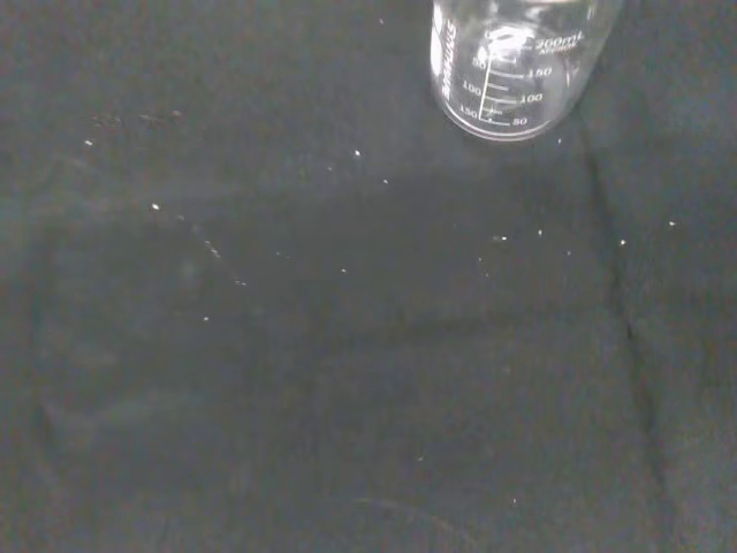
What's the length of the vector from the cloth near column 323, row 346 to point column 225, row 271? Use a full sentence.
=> The actual distance between the cloth near column 323, row 346 and point column 225, row 271 is close to 5.2 cm.
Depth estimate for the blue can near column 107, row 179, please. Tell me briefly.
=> The camera can't see the blue can from here.
